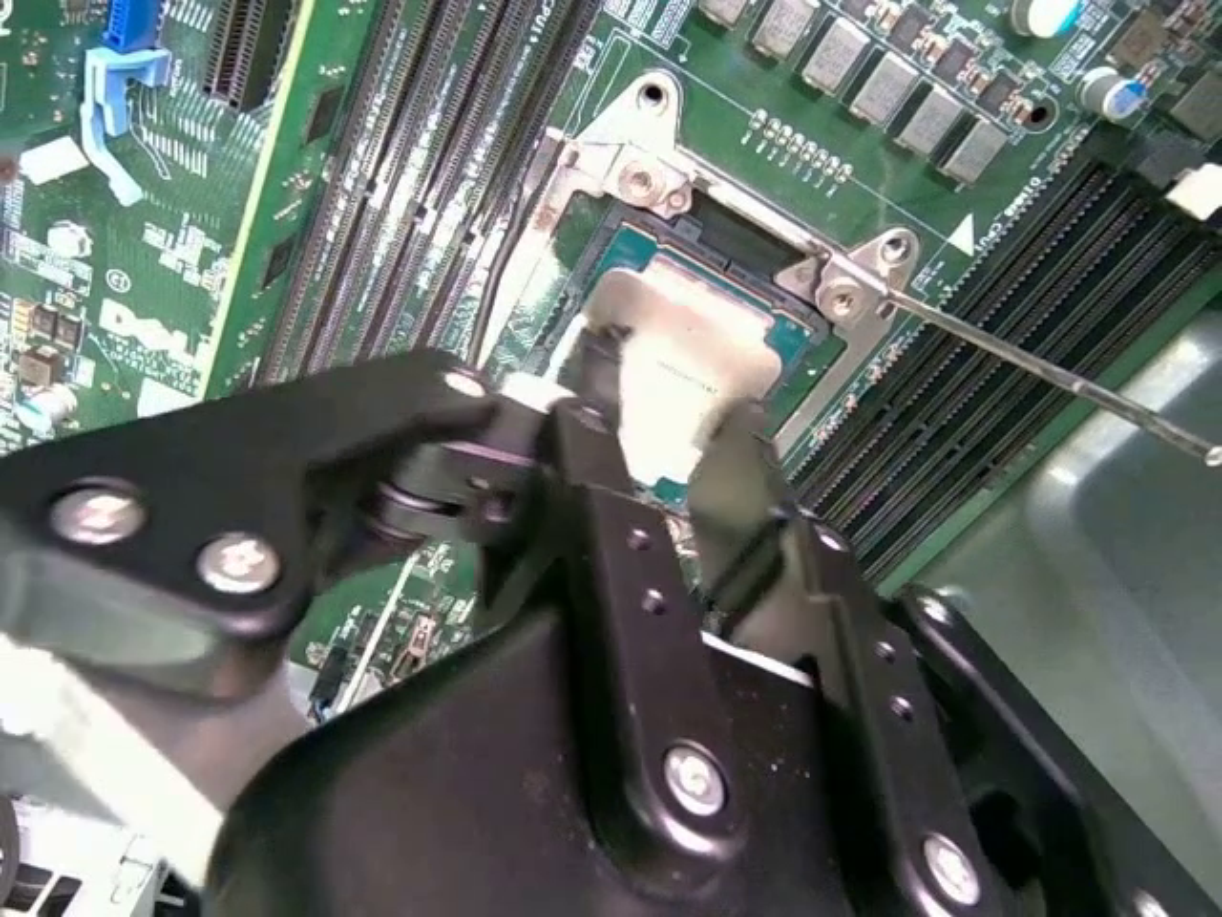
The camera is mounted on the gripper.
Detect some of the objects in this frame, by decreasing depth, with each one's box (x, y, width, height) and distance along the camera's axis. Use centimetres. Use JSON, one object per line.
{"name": "cylindrical capacitor", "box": [15, 384, 63, 52], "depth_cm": 17.5}
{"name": "black expansion slot", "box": [304, 0, 194, 373], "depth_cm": 15.7}
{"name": "green motherboard", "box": [0, 0, 1222, 682], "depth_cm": 15.1}
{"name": "black expansion slot", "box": [794, 128, 428, 453], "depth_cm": 14.6}
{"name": "black expansion slot", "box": [412, 0, 189, 346], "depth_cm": 14.6}
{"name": "black expansion slot", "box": [357, 0, 180, 359], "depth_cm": 13.5}
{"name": "black expansion slot", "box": [258, 0, 195, 382], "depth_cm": 13.1}
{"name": "cylindrical capacitor", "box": [1079, 67, 69, 55], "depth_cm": 12.6}
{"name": "black expansion slot", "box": [202, 0, 92, 111], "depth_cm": 12.6}
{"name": "blue plastic clip", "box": [80, 48, 92, 158], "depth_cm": 12.5}

